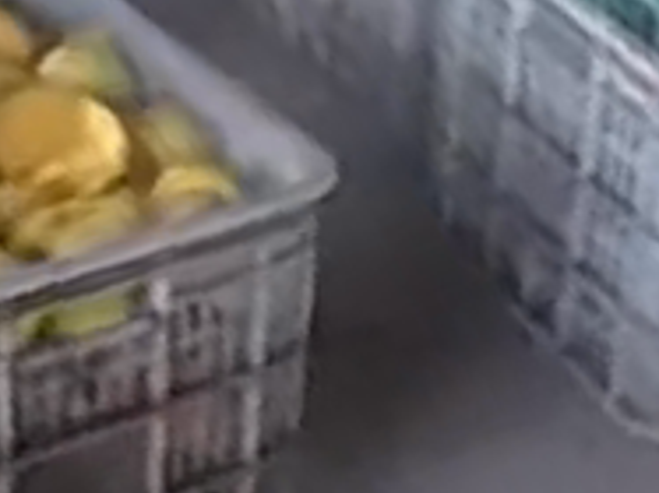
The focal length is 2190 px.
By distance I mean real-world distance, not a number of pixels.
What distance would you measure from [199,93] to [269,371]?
18.3cm

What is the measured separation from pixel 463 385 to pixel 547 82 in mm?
232

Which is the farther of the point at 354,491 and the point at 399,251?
the point at 399,251

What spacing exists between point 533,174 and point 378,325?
16.5 centimetres

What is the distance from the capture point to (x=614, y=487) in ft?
4.903

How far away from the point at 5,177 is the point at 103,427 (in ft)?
0.558

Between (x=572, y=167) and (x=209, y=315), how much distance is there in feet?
1.340

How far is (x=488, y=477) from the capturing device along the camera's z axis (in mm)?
1474

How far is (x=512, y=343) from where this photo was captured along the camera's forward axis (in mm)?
1650

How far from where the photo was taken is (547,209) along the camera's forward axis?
5.390ft

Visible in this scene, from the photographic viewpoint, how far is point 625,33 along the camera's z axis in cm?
153.2

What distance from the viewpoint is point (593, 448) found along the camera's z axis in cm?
152.7

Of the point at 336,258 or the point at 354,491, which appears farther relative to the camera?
the point at 336,258

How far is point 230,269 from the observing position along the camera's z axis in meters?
1.280

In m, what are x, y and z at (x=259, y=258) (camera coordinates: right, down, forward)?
(-0.042, 0.007, 1.289)

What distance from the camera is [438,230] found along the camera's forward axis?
67.11 inches

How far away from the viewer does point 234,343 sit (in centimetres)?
131.8

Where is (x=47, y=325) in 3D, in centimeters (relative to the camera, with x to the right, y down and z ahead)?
(-15.7, 4.4, 121.6)

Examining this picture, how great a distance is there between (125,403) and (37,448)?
63 millimetres

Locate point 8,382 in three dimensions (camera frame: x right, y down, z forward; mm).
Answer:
(-180, 76, 1226)
